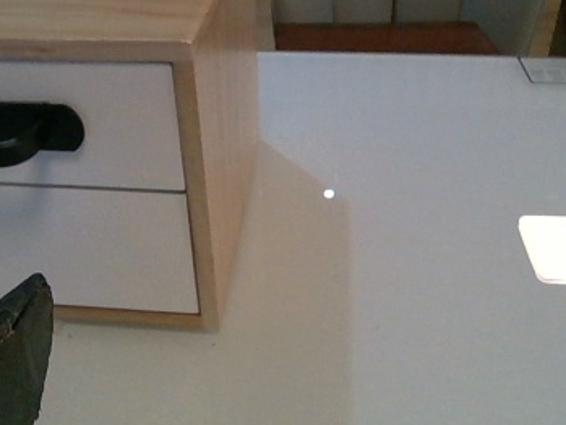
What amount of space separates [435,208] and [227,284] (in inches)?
8.10

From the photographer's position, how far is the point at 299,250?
1.717 feet

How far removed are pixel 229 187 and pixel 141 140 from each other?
114 millimetres

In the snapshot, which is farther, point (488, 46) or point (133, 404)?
point (488, 46)

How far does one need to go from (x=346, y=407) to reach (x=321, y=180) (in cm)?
24.2

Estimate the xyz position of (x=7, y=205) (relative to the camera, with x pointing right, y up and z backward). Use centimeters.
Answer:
(-16.6, 0.5, -38.4)

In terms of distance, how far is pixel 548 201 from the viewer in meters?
0.58

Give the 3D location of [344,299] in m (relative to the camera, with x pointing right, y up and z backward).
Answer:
(0.045, -0.063, -0.482)

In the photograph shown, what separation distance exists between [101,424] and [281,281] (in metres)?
0.17

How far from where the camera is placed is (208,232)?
0.39 meters

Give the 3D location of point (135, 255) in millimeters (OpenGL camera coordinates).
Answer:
(-92, -26, -403)

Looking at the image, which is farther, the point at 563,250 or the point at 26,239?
the point at 563,250

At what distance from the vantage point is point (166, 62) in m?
0.32

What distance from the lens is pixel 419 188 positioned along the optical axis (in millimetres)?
592

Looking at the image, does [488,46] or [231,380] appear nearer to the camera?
[231,380]

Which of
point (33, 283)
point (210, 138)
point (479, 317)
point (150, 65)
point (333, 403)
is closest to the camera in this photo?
point (33, 283)

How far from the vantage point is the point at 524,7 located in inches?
42.47

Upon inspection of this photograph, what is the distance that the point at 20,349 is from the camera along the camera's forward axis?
87 mm

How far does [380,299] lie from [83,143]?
0.24m

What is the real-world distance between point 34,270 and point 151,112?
0.494 ft

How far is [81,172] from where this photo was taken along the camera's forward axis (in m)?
0.37

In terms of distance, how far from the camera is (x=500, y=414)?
0.41 m

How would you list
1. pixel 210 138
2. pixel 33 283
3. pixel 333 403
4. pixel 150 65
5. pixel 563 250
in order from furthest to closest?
pixel 563 250, pixel 333 403, pixel 210 138, pixel 150 65, pixel 33 283
